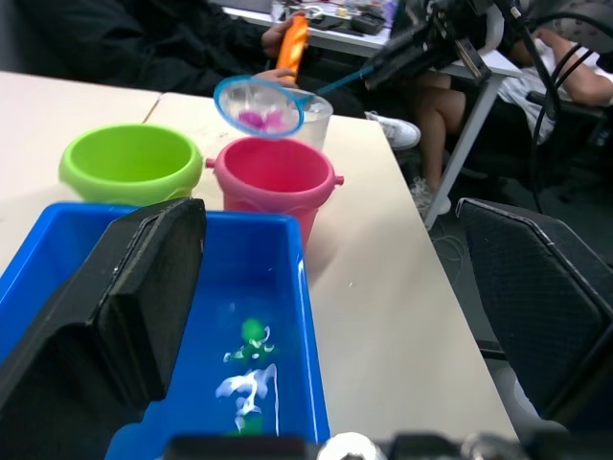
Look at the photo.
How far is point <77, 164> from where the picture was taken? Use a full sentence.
Along the camera's viewing axis, point <77, 164> is 319 mm out.

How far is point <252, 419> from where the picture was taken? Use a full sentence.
Along the camera's viewing axis, point <252, 419> is 238 mm out.

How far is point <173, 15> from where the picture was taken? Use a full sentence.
Along the camera's viewing axis, point <173, 15> is 873 mm out.

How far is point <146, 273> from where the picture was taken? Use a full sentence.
Along the camera's viewing axis, point <146, 273> is 61 mm out.

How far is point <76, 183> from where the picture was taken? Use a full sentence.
Along the camera's viewing axis, point <76, 183> is 294 mm out.

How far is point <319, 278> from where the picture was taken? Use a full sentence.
Along the camera's viewing axis, point <319, 278> is 365 mm out.

